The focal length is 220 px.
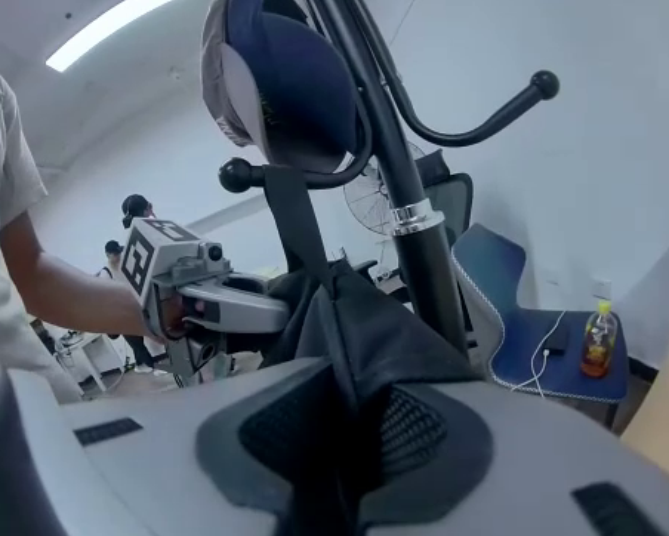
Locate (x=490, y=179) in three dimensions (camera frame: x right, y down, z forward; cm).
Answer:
(85.9, -47.8, 100.9)

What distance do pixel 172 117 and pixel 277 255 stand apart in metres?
2.143

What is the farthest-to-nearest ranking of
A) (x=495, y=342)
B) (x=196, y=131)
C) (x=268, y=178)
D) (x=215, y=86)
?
(x=196, y=131), (x=495, y=342), (x=215, y=86), (x=268, y=178)

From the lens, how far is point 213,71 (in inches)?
6.33

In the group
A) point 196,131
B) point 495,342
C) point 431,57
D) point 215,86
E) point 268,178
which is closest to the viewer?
point 268,178

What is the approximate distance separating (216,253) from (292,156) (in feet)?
0.446

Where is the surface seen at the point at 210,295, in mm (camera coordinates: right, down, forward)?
(-102, 24, 175)

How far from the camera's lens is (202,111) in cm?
206.1

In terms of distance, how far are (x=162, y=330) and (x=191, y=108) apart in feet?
10.100

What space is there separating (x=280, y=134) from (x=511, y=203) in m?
1.265

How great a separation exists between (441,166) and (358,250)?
4.870 ft

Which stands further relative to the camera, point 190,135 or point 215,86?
point 190,135

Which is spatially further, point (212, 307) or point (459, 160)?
point (459, 160)

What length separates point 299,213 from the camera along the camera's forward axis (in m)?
0.131

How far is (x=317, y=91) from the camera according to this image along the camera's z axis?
0.438ft

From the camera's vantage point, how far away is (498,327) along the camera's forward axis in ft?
1.523

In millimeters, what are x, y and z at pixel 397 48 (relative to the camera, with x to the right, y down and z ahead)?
(422, -1560, 1128)

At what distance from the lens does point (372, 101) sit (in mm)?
156

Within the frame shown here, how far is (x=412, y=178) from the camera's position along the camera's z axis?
178 mm

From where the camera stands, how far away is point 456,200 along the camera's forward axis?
0.956m

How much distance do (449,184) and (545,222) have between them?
1.685 ft

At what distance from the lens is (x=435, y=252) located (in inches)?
7.41

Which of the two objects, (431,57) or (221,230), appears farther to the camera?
(221,230)
